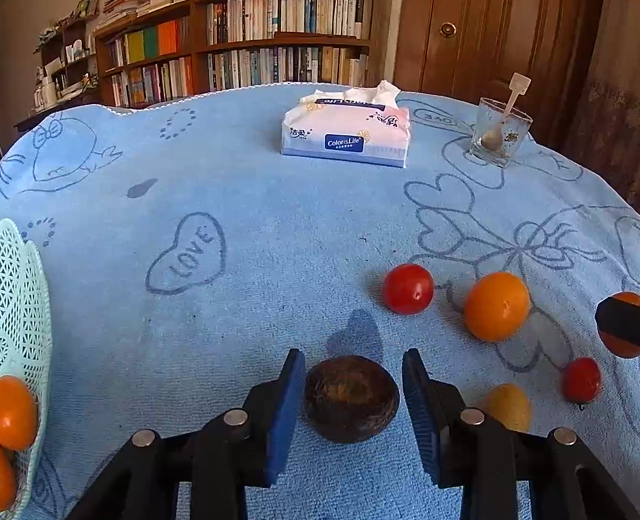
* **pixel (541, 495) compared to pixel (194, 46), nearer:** pixel (541, 495)
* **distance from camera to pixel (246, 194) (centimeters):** 25.7
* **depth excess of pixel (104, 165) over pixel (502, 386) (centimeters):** 20.1
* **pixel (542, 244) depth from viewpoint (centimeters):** 22.6
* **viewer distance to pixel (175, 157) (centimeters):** 31.4
